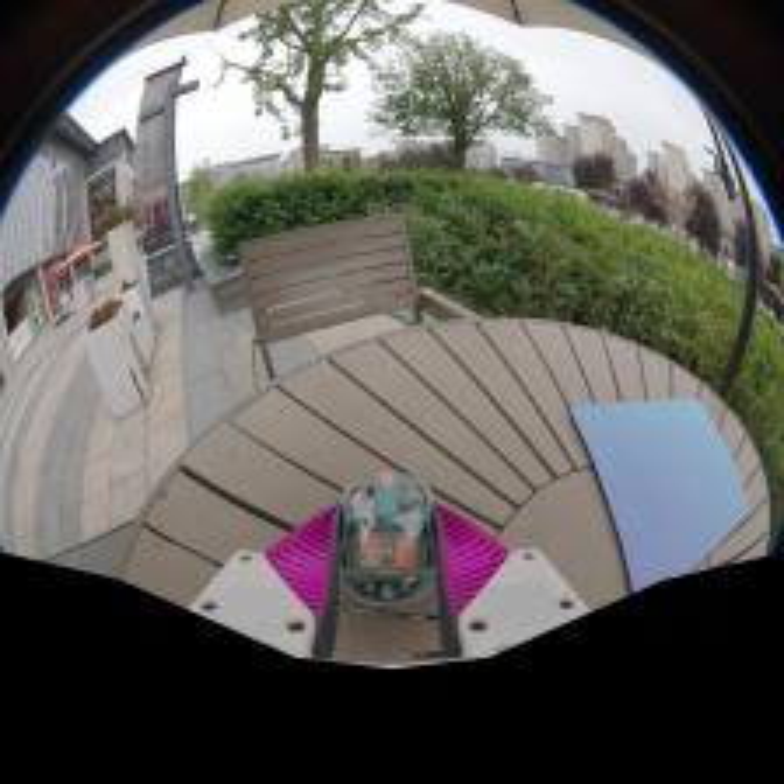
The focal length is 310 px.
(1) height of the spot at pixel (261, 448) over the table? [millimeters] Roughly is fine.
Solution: 0
